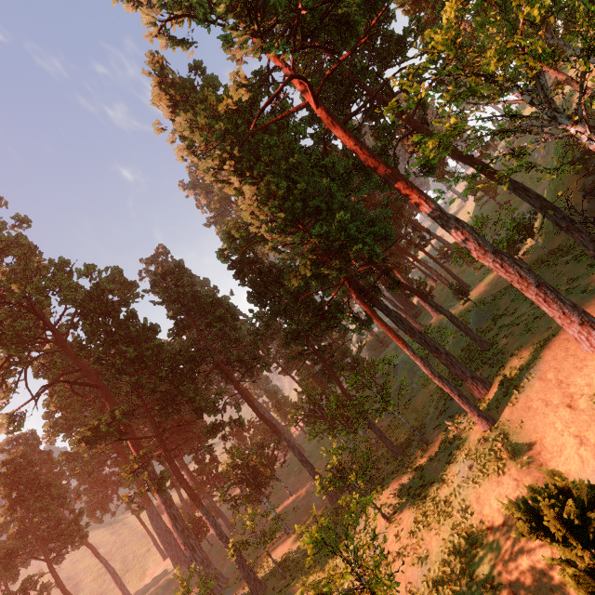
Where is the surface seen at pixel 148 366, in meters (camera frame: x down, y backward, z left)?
(6.64, -28.53, 14.31)

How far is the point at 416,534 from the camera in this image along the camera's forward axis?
596 inches

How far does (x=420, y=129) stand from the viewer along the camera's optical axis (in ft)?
74.3

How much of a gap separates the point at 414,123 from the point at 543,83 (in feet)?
31.3

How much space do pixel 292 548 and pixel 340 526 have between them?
601cm

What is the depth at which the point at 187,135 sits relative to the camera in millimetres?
22688

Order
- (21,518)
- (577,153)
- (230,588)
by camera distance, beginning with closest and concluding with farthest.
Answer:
(577,153) → (230,588) → (21,518)

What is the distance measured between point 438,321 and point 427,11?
39.0 metres

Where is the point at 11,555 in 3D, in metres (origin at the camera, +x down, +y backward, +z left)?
(26.61, -30.69, 29.49)

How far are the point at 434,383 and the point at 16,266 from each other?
48.2 m

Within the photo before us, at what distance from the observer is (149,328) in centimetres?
3012

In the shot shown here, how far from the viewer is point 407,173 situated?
78.8 feet

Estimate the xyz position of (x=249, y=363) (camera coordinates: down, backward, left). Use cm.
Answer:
(760, -3450, 555)

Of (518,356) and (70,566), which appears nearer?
(518,356)

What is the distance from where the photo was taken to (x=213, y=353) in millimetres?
32062

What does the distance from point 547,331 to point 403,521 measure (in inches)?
557

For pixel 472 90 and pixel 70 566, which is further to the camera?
pixel 70 566

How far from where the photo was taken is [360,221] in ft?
63.3

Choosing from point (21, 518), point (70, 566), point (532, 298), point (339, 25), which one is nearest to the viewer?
point (532, 298)

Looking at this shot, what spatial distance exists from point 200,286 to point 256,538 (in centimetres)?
3836

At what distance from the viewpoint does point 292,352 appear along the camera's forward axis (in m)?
59.1

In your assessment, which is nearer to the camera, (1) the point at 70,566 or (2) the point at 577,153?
(2) the point at 577,153

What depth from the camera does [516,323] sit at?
22.1 metres
